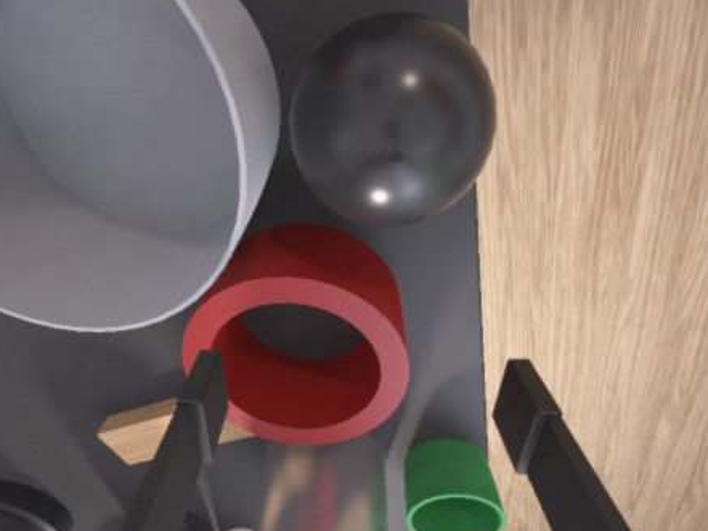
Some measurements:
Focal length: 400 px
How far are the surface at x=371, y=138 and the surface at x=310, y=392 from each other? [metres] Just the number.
0.151

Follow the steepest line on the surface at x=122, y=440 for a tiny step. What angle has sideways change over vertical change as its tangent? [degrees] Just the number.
90

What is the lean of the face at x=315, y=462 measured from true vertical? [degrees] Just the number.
0

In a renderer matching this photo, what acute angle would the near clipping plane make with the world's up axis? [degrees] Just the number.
59

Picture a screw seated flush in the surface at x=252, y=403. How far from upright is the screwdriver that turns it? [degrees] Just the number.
90

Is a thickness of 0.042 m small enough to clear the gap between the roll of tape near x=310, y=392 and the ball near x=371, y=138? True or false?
False.

